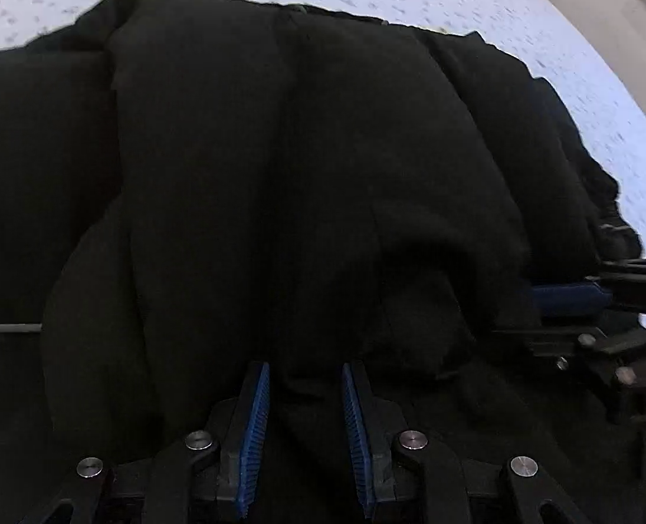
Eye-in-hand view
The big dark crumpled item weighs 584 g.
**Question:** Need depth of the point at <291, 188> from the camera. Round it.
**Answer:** 5 inches.

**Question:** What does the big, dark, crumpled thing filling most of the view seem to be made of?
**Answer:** It seems to be made of black fabric.

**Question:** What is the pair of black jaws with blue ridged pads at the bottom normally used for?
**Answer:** It is normally used for gripping and holding objects.

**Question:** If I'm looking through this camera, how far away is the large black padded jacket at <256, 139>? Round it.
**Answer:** 5 inches.

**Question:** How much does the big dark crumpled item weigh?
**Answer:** It weighs 584 g.

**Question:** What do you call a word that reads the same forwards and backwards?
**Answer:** It is called a palindrome.

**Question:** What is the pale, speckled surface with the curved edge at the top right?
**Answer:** A tabletop

